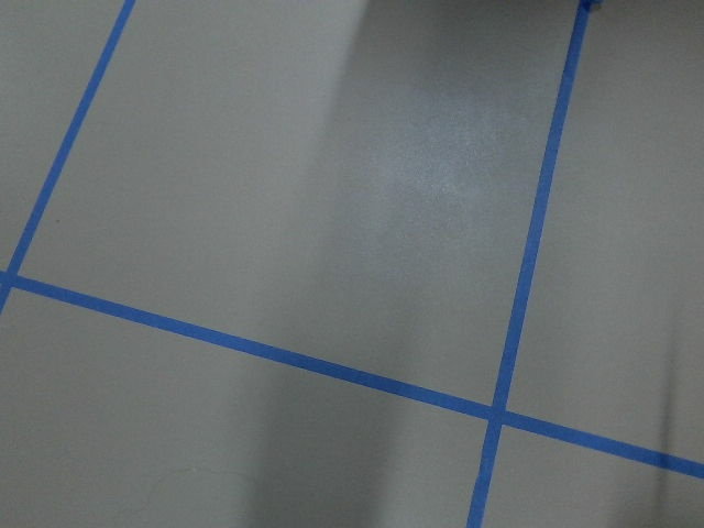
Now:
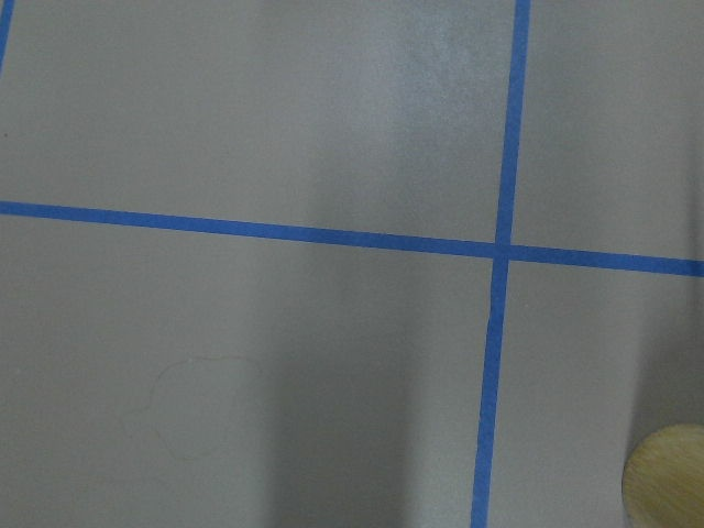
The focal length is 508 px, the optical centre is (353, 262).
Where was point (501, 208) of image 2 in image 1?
[501, 375]
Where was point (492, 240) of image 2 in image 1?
[489, 403]
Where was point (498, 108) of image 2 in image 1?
[510, 284]
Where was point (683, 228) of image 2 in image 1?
[657, 422]
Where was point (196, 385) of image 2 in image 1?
[193, 495]
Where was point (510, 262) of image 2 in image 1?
[503, 426]
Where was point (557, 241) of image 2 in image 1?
[546, 414]
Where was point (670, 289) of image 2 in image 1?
[640, 476]
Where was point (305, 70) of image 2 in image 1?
[344, 217]
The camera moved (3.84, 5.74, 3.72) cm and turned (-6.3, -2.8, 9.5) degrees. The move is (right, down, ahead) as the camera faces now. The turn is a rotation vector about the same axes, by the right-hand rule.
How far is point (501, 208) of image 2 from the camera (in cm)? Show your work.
Match in image 1: (501, 375)
Lens distortion: small
Without the rotation = (501, 375) rotated by (6.3, 2.8, -9.5) degrees = (538, 291)
Parallax in y = 291 - 208 = 83 px
Pixels from centre = 291 - 262 = 29 px
Depth = (focal length * move down - pixels from centre * move ahead) / parallax = (508 * 5.74 - 29 * 3.72) / 83 = (2915.92 - 107.88) / 83 = 2808.04 / 83 = 33.8 cm
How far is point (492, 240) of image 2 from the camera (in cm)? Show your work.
Match in image 1: (489, 403)
Lens distortion: small
Without the rotation = (489, 403) rotated by (6.3, 2.8, -9.5) degrees = (529, 320)
Parallax in y = 320 - 240 = 80 px
Pixels from centre = 320 - 262 = 58 px
Depth = (focal length * move down - pixels from centre * move ahead) / parallax = (508 * 5.74 - 58 * 3.72) / 80 = (2915.92 - 215.76) / 80 = 2700.16 / 80 = 33.8 cm
